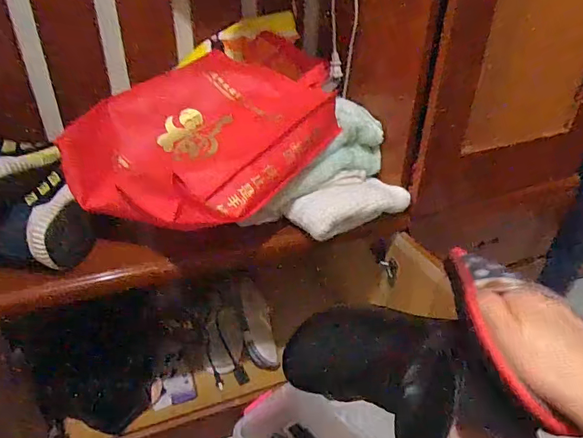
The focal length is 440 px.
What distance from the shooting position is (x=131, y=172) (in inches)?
25.93

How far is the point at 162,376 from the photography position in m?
0.921

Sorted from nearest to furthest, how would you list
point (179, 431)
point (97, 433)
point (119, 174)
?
point (119, 174) → point (97, 433) → point (179, 431)

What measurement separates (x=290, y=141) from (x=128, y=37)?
0.428 meters

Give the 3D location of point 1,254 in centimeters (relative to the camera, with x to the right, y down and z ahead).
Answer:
(-48.3, 5.9, 72.5)

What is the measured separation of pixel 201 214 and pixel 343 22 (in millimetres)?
451

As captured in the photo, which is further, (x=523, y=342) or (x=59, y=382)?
(x=59, y=382)

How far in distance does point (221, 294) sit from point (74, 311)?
304 mm

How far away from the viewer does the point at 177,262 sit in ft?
3.081

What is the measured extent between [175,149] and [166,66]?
0.266 meters

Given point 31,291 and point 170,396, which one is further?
point 170,396

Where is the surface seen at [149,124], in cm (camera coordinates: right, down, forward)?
(-24.1, -16.0, 73.9)

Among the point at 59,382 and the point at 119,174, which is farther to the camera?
the point at 59,382

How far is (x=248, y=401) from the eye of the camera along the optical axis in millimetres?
954

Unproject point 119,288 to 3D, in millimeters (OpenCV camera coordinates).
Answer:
(-346, 139, 873)

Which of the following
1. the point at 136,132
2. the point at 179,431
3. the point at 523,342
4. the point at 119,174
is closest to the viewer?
the point at 523,342

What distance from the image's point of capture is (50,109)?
82.1 centimetres

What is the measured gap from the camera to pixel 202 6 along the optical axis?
86.0 cm

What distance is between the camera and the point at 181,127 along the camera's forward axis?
73.3 centimetres

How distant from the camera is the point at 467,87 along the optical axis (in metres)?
0.698

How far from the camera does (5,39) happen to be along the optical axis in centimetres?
74.5

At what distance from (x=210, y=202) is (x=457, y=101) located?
1.413ft

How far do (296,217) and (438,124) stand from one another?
282 mm
